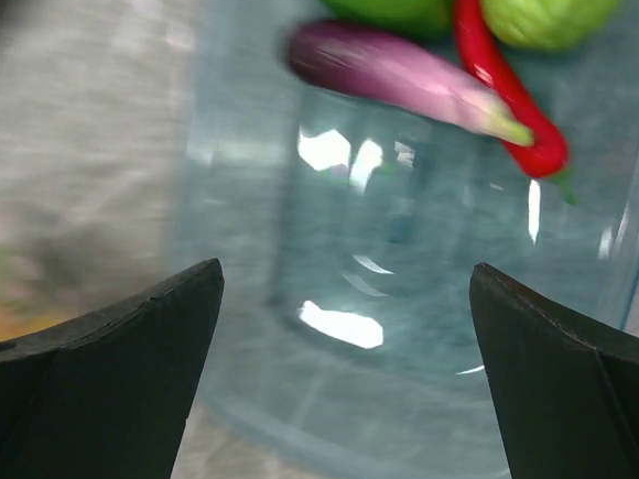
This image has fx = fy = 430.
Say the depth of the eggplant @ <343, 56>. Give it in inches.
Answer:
10.4
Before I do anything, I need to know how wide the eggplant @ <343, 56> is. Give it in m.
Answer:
0.035
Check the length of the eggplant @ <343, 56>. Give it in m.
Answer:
0.141
